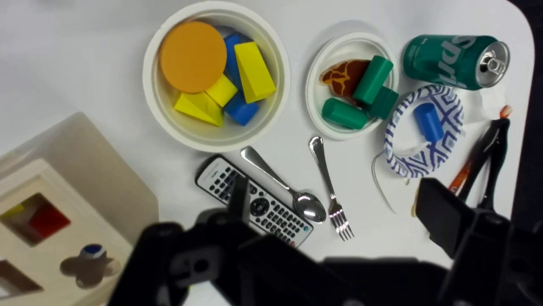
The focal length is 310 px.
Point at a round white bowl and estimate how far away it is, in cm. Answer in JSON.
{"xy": [210, 138], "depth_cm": 35.5}
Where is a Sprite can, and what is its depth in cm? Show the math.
Position in the image: (457, 60)
Edges: (455, 87), (456, 36)
Span in the image = sqrt((456 - 455)^2 + (87 - 36)^2) = 51 px
True span: about 6.3 cm
Distance from the camera = focal length * true span / span in the image = 310 * 6.3 / 51 = 38.3 cm
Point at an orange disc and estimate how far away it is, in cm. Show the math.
Position in the image: (193, 49)
Edges: (192, 21), (192, 92)
Span in the image = 92 - 21 = 71 px
True span: about 6.9 cm
Distance from the camera = focal length * true span / span in the image = 310 * 6.9 / 71 = 30.1 cm
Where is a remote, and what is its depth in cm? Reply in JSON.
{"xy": [272, 217], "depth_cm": 45.6}
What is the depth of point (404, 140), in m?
0.52
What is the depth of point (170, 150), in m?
0.39
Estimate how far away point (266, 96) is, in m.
0.36
